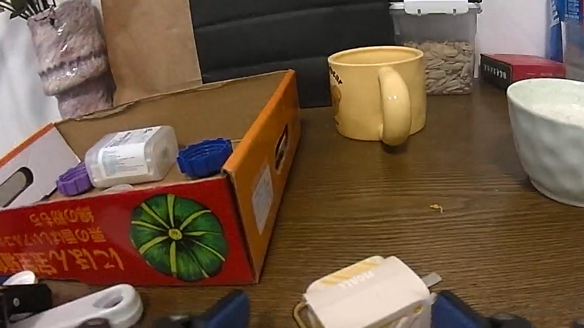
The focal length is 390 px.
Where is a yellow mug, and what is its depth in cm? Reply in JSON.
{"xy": [377, 84], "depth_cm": 32.8}
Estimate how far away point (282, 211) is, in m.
0.274
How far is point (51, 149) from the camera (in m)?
0.371
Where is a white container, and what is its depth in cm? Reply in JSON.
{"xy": [578, 161], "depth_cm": 20.6}
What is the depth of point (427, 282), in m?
0.197
